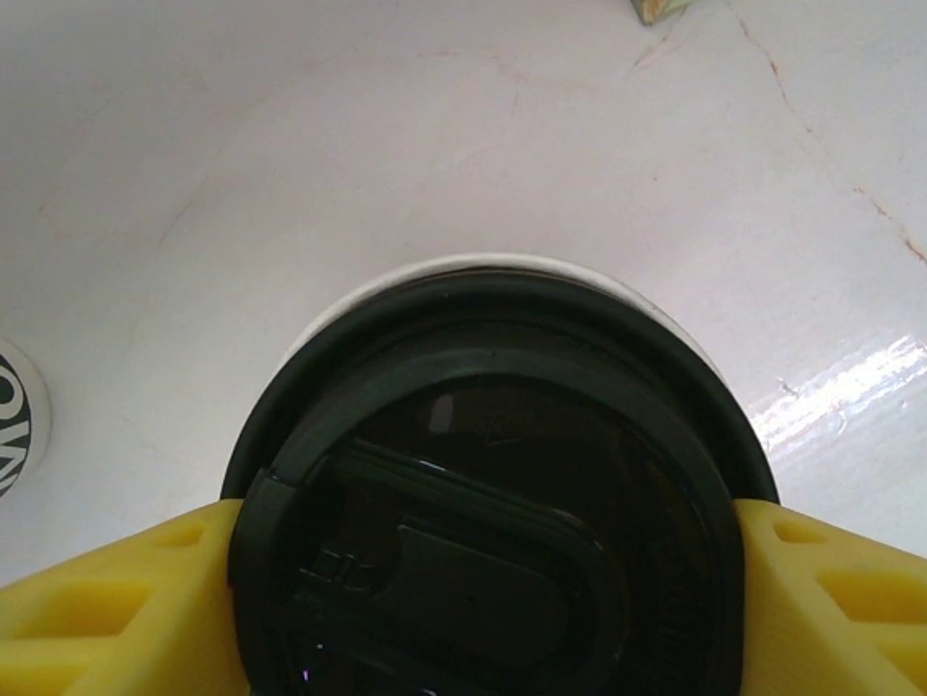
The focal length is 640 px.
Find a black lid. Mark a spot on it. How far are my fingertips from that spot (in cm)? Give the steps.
Where the fingertips would meet: pixel (492, 542), depth ≈ 9.4 cm
Black lid: pixel (489, 475), depth ≈ 8.5 cm
Ahead = object depth - fingertip depth = 8.5 - 9.4 = -0.9 cm
Right of the fingertips ≈ 0.0 cm
Down from the fingertips ≈ -1.2 cm
Straight-line distance = √(ahead² + right² + down²) = √((-0.9)² + 0.0² + (-1.2)²) = 1.5 cm
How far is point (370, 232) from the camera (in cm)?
21.5
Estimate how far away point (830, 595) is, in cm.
6.7
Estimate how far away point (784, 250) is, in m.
0.207
